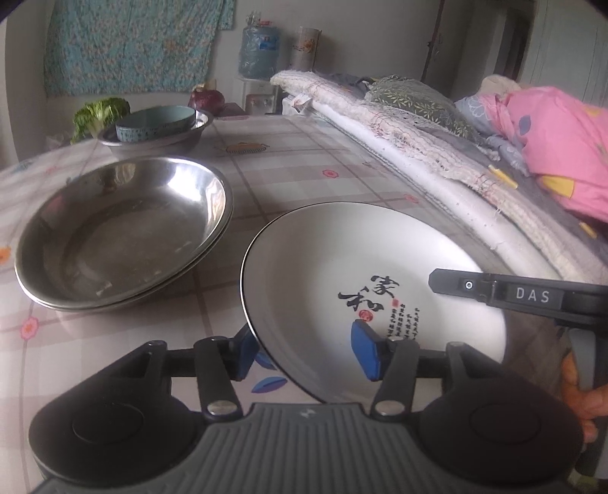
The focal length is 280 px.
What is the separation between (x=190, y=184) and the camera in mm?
243

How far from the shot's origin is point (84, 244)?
0.19m

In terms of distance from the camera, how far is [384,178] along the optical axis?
0.37 metres

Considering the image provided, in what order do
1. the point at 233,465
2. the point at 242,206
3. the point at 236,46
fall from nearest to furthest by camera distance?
the point at 233,465, the point at 242,206, the point at 236,46

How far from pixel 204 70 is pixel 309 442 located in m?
2.17

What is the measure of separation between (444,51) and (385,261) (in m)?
3.05

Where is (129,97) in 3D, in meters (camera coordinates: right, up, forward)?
(-1.237, 1.121, 1.441)

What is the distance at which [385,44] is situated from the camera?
1.82 m

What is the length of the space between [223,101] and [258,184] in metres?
0.45

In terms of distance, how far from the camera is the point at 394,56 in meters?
1.92

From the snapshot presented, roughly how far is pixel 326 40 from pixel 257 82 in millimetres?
691

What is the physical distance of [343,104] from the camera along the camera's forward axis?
0.52m

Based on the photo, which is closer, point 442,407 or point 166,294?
point 442,407

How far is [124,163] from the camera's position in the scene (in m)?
0.23

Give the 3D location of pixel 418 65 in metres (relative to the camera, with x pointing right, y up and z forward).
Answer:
(1.032, 1.785, 2.011)

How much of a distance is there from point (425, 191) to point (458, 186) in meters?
0.06

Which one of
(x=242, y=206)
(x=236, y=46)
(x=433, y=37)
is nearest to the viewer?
(x=242, y=206)

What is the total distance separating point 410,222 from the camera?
221 mm

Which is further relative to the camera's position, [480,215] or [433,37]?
[433,37]

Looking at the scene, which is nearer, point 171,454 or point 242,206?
point 171,454

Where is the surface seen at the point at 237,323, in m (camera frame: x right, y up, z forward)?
(-0.044, -0.041, 0.172)

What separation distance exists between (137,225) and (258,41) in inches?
72.21

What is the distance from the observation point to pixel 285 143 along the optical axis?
16.23 inches
